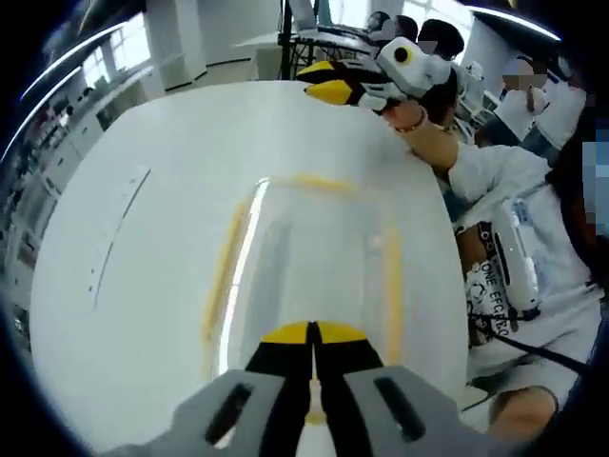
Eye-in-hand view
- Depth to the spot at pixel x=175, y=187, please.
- 28.5 cm
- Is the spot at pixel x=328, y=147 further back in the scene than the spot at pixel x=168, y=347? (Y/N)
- Y
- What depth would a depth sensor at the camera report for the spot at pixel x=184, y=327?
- 18.0 cm
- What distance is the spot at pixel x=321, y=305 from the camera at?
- 20.6 cm
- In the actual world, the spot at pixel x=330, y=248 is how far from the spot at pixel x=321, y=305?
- 7.0 cm
